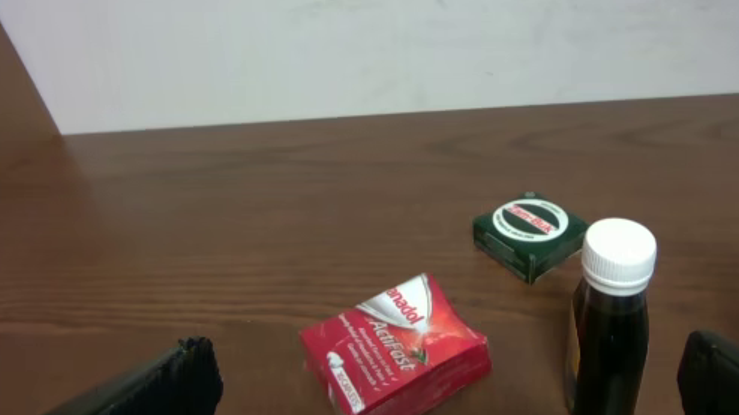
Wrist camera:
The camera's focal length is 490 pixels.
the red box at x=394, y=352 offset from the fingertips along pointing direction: 13 cm
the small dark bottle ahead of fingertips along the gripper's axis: 9 cm
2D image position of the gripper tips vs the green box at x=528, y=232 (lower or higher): lower
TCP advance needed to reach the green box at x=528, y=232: 23 cm
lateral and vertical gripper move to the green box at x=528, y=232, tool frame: 7 cm to the right, 12 cm down
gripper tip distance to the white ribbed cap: 14 cm
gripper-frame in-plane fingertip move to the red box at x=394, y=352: 2 cm to the left, 12 cm down
